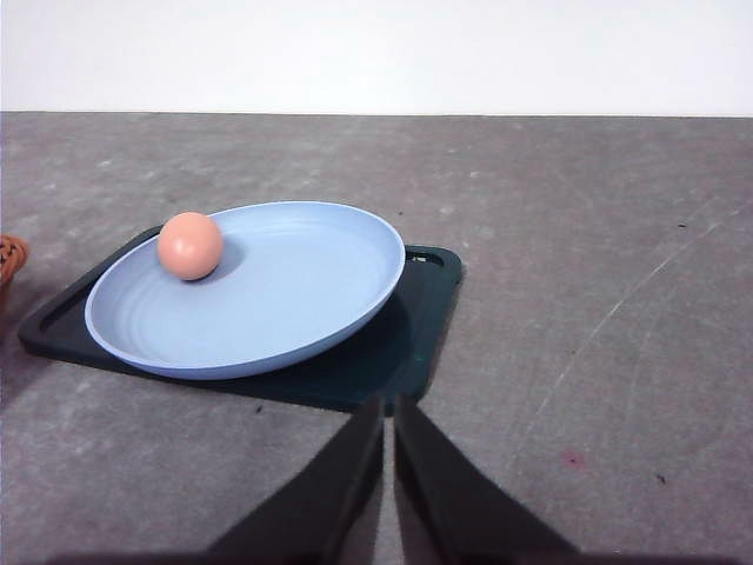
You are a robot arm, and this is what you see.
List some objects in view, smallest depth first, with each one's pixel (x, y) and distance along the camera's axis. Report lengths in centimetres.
black tray: [393, 354], 30.6 cm
orange ball: [190, 244], 36.0 cm
light blue oval plate: [292, 281], 36.9 cm

